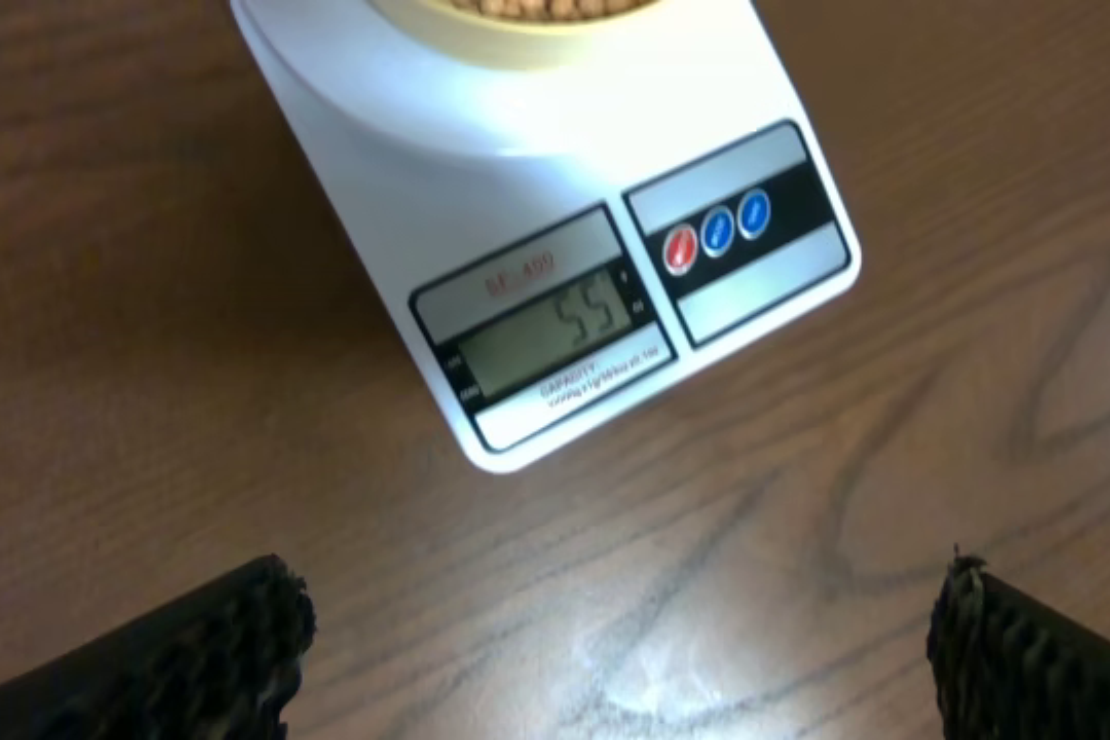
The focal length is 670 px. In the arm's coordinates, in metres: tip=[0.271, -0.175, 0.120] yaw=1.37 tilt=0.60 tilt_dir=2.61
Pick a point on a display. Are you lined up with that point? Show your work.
Display: at (572, 319)
Where the gripper would land if lowered straight down: (541, 514)
Error right in the image ≈ 0.006 m
Error up in the image ≈ 0.061 m
Image right, in the arm's axes = (cos(yaw), sin(yaw)) = (cos(1.37), sin(1.37)) = (0.199, 0.980)
Image up, in the arm's axes = (-sin(yaw), cos(yaw)) = (-0.980, 0.199)
Move = error right * image right + error up * image up = 0.006 * (0.199, 0.980) + 0.061 * (-0.980, 0.199) = (-0.059, 0.018) m
New position = tip + move = (0.271, -0.175) + (-0.059, 0.018) = (0.212, -0.157) m
Distance to move = sqrt((-0.059)^2 + 0.018^2) = 0.062 m
Lined up (within 0.02 m)? 0.062 >= 0.02, so no
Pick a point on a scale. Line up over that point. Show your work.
Scale: at (590, 208)
Where the gripper would land if lowered straight down: (541, 514)
Error right in the image ≈ 0.010 m
Error up in the image ≈ 0.096 m
Image right, in the arm's axes = (cos(yaw), sin(yaw)) = (cos(1.37), sin(1.37)) = (0.199, 0.980)
Image up, in the arm's axes = (-sin(yaw), cos(yaw)) = (-0.980, 0.199)
Move = error right * image right + error up * image up = 0.010 * (0.199, 0.980) + 0.096 * (-0.980, 0.199) = (-0.092, 0.029) m
New position = tip + move = (0.271, -0.175) + (-0.092, 0.029) = (0.179, -0.146) m
Distance to move = sqrt((-0.092)^2 + 0.029^2) = 0.096 m
Lined up before the move (within 0.02 m)? 0.096 >= 0.02, so no
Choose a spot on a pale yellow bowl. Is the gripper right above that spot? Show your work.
Pale yellow bowl: at (508, 44)
Where the gripper would land if lowered straight down: (541, 514)
Error right in the image ≈ -0.018 m
Error up in the image ≈ 0.115 m
Image right, in the arm's axes = (cos(yaw), sin(yaw)) = (cos(1.37), sin(1.37)) = (0.199, 0.980)
Image up, in the arm's axes = (-sin(yaw), cos(yaw)) = (-0.980, 0.199)
Move = error right * image right + error up * image up = -0.018 * (0.199, 0.980) + 0.115 * (-0.980, 0.199) = (-0.116, 0.005) m
New position = tip + move = (0.271, -0.175) + (-0.116, 0.005) = (0.155, -0.170) m
Distance to move = sqrt((-0.116)^2 + 0.005^2) = 0.116 m
Lined up (within 0.02 m)? 0.116 >= 0.02, so no
